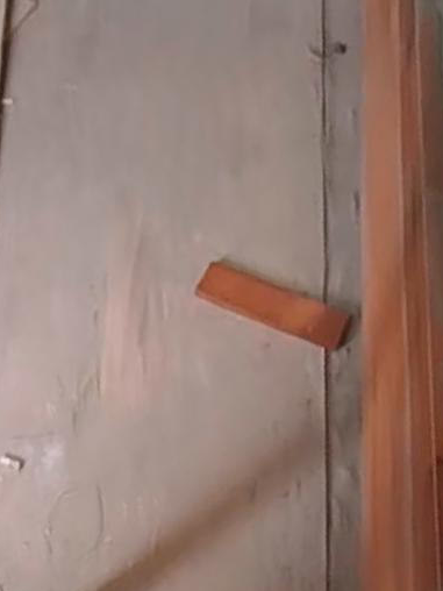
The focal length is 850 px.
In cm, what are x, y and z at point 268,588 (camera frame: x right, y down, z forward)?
(6.0, 38.2, 107.9)

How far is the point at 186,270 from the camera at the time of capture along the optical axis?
4.458 feet

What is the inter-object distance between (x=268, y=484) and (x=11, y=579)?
0.361 meters

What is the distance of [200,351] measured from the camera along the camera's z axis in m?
1.266

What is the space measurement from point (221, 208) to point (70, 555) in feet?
1.990

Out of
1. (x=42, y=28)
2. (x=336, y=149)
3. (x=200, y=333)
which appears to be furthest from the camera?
(x=42, y=28)

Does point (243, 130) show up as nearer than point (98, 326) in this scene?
No

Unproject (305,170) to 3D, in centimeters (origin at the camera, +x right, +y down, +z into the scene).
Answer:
(14.0, -20.7, 143.3)

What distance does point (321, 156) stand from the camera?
4.746ft

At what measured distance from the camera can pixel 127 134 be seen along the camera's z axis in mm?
1510

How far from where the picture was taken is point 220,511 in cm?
113.3

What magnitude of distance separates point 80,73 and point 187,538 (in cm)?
87.9

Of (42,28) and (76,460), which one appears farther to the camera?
(42,28)

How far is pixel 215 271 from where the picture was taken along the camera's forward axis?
52.00 inches

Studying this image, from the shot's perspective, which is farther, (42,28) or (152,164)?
(42,28)

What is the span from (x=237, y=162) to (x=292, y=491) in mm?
590

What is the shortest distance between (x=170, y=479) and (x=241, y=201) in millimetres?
492

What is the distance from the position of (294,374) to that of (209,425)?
143mm

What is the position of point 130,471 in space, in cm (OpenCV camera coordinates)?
(-12.6, 24.5, 116.7)

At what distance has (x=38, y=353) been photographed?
1.275 m

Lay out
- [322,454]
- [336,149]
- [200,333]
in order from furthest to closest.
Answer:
[336,149] → [200,333] → [322,454]

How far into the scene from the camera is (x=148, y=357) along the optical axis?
50.13 inches

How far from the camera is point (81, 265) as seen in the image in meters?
1.361
